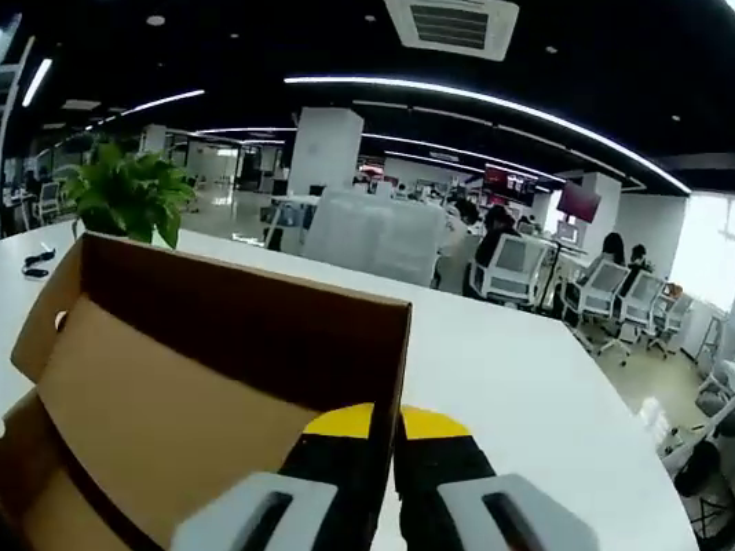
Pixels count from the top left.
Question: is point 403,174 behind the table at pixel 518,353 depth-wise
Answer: Yes.

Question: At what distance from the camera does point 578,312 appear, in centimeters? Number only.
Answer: 213.2

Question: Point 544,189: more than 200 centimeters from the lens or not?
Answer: Yes.

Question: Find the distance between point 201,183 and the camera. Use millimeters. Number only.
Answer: 4580

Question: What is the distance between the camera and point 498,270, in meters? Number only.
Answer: 2.249

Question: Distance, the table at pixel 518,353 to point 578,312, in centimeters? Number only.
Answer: 224.1

